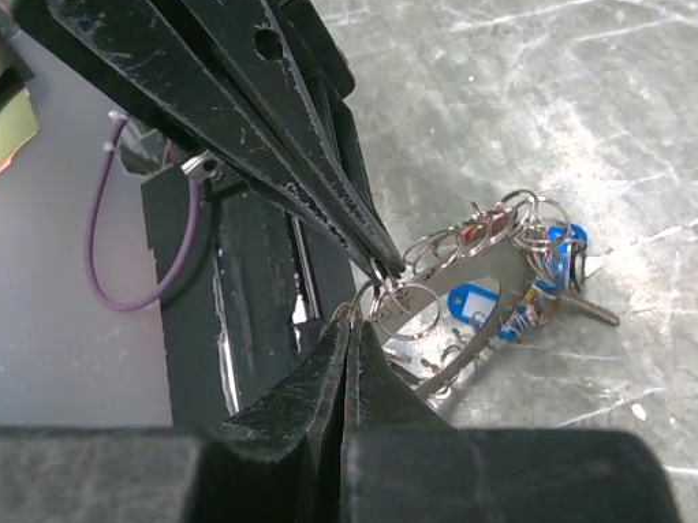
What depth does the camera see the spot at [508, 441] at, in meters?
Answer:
0.033 m.
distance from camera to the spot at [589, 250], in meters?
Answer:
0.300 m.
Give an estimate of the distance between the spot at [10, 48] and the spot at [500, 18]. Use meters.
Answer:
0.544 m.
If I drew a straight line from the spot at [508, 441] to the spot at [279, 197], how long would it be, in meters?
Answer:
0.171 m.
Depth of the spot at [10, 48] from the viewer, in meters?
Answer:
0.609 m.
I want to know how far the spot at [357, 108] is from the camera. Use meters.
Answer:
0.399 m.
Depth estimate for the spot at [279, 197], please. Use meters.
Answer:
0.196 m.
